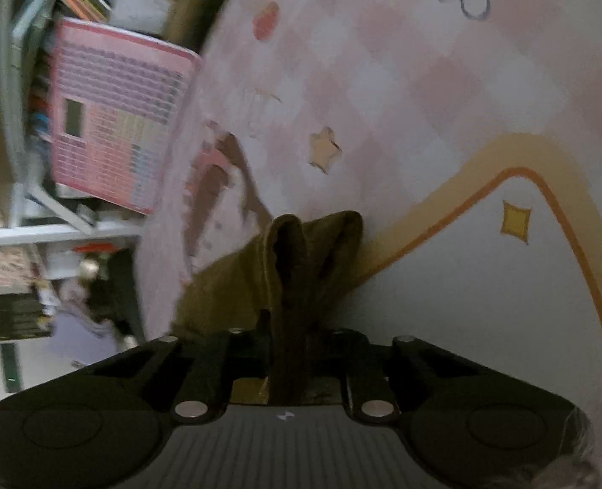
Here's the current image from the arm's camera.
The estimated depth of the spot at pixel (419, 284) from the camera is 13.8 cm.
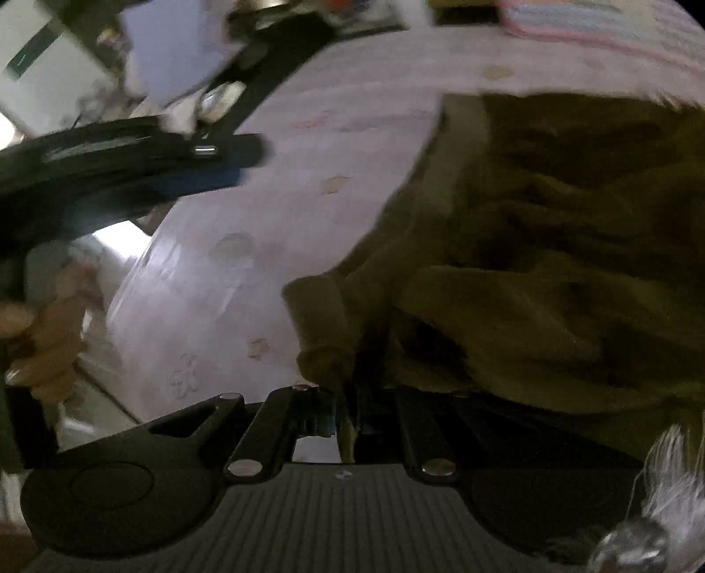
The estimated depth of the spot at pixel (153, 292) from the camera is 33.0 cm.
